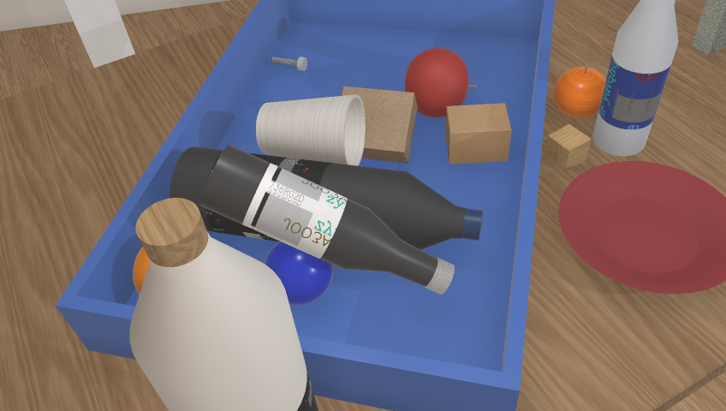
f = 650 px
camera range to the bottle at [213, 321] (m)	0.321
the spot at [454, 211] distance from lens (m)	0.627
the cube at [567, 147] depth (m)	0.720
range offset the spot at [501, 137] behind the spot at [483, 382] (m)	0.237
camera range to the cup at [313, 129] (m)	0.675
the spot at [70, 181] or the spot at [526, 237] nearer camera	spot at [526, 237]
